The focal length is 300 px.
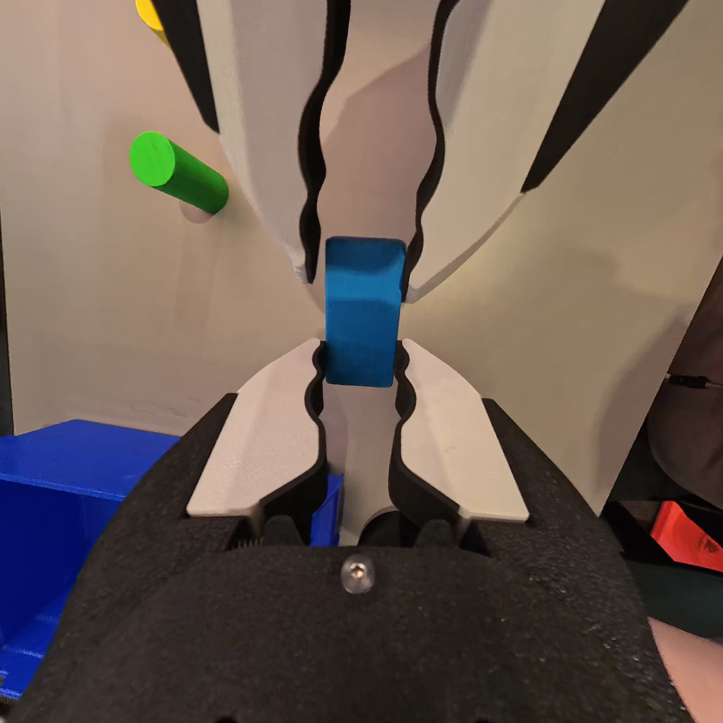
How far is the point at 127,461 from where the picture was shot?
0.780ft

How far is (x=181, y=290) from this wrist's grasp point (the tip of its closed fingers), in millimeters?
207

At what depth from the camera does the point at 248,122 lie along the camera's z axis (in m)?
0.075

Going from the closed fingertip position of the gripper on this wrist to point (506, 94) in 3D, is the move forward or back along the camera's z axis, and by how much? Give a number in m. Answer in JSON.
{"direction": "back", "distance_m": 0.082}

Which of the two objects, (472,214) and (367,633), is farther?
(472,214)

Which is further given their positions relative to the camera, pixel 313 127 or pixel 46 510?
pixel 46 510

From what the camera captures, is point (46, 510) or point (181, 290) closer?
point (181, 290)

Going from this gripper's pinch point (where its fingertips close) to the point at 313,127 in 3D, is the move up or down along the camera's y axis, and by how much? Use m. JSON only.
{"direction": "up", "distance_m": 0.055}

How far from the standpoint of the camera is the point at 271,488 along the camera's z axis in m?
0.066

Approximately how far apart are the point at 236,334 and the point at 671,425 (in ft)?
1.475

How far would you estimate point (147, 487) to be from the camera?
6.6 centimetres

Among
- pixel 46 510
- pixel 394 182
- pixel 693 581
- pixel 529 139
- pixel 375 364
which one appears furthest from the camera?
pixel 693 581

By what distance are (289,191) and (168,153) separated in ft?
0.523

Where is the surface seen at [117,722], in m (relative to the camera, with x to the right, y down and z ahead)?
(-0.029, 0.043, 0.036)

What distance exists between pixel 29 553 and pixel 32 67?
42.0 cm

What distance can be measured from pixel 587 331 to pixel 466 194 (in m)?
0.215

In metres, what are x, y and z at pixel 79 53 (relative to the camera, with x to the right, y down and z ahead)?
(-0.219, -0.239, 0.235)

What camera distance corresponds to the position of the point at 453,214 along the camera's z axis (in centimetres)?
8.4

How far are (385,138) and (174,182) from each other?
0.149 m

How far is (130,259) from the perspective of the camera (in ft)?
0.872

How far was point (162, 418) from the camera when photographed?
29.6cm

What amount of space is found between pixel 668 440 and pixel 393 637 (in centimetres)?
43.7

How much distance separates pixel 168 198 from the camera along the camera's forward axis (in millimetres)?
251

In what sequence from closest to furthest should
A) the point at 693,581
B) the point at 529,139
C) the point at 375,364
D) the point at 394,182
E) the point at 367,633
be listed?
the point at 367,633
the point at 529,139
the point at 375,364
the point at 394,182
the point at 693,581

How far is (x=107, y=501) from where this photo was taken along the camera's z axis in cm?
32.4

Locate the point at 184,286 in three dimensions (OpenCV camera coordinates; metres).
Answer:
(-0.155, -0.065, 0.266)

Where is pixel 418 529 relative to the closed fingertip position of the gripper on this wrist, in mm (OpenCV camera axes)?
(52, 159, 129)
